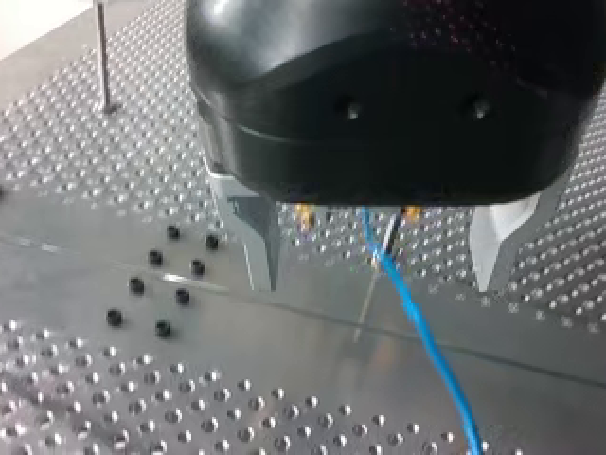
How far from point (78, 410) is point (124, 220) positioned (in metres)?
0.163

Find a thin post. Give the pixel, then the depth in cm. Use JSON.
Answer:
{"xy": [389, 234], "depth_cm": 44.5}

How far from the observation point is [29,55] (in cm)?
62.3

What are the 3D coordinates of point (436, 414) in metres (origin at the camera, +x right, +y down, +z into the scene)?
(0.077, 0.107, 0.324)

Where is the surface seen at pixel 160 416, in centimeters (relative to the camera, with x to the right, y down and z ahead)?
(-7.5, 9.9, 30.4)

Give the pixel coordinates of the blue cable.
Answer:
(423,342)

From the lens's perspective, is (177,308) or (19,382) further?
(177,308)

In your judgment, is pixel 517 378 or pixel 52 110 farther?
pixel 52 110

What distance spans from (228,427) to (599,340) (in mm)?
267

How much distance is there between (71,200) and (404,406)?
0.948 feet

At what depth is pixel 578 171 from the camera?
59.9 cm

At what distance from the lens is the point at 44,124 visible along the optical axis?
0.525m

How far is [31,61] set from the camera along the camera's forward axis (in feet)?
2.012

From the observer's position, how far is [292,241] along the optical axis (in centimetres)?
44.4

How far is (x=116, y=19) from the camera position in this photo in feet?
2.425

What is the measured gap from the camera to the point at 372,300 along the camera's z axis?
399 mm

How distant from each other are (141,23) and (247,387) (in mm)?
564

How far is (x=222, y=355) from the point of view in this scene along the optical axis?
1.127 ft

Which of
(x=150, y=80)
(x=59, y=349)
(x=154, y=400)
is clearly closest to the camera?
(x=154, y=400)
